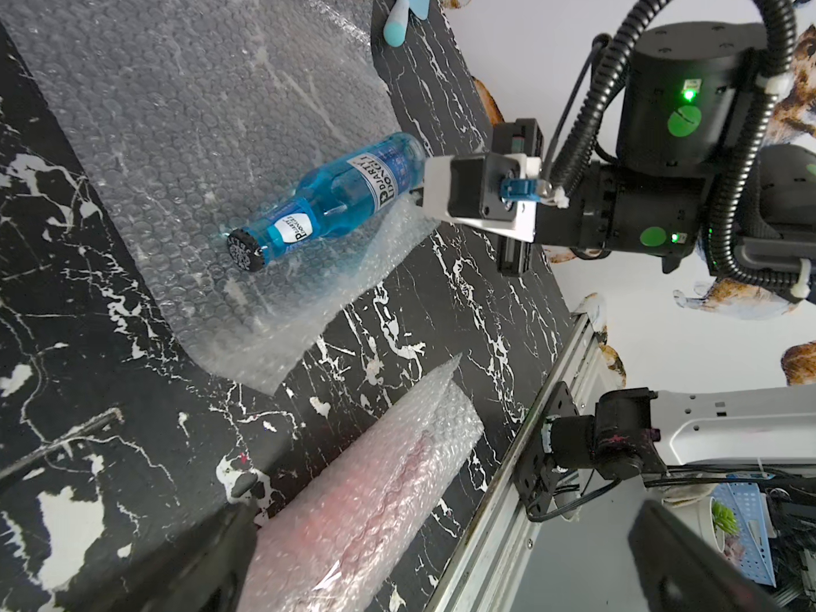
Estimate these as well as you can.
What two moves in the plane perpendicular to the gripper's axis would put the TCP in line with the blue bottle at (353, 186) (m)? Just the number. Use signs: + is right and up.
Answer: [-0.070, 0.029]
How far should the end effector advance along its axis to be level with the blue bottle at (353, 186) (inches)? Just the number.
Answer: 9.3
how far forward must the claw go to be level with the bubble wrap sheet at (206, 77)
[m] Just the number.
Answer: 0.273
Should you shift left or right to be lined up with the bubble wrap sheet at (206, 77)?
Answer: left
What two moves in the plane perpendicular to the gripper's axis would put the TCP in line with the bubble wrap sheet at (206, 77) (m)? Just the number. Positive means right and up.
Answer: [-0.181, 0.097]
